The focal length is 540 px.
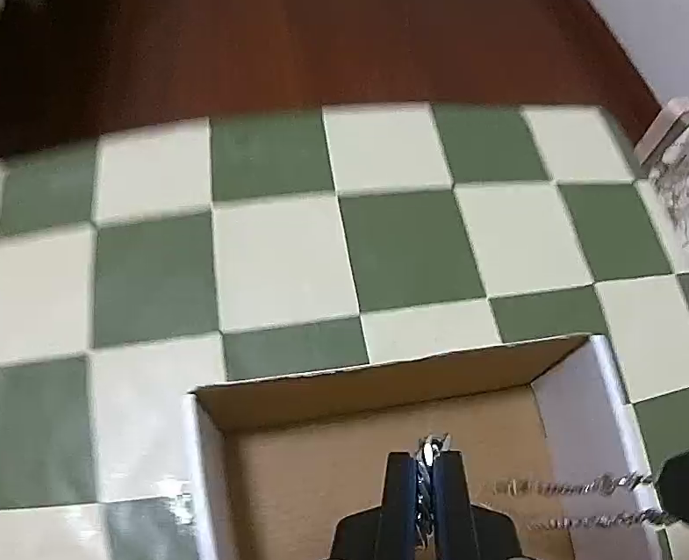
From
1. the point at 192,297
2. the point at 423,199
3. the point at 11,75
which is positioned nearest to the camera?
the point at 192,297

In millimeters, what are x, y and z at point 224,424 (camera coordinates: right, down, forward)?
(-56, 64, 235)

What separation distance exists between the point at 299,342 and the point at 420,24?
3.376 ft

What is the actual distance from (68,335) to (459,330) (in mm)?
215

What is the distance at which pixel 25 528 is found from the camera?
0.714ft

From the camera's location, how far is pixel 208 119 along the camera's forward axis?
0.91 meters

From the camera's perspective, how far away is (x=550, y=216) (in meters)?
0.33

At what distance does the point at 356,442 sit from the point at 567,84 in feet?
3.56

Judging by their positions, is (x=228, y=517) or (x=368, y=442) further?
(x=368, y=442)

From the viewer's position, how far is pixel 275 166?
32.6 centimetres

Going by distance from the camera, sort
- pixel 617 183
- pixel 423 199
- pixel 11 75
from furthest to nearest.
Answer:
pixel 11 75 > pixel 617 183 > pixel 423 199

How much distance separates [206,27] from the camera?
40.19 inches

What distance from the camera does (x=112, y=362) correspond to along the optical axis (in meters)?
0.26

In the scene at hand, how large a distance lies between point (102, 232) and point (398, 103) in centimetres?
77.2

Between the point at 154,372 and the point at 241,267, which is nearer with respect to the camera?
the point at 154,372

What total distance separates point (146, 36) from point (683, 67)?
1.10 m

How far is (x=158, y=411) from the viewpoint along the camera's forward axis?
0.25 m

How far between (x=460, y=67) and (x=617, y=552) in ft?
3.35

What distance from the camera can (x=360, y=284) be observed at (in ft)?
0.97

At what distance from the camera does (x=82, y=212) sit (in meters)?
0.30

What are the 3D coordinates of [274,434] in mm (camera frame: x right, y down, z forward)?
(-35, 74, 252)

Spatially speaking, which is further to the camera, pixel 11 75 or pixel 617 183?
pixel 11 75

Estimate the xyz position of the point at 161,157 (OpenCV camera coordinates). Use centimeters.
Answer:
(-11.7, -7.8, 32.2)
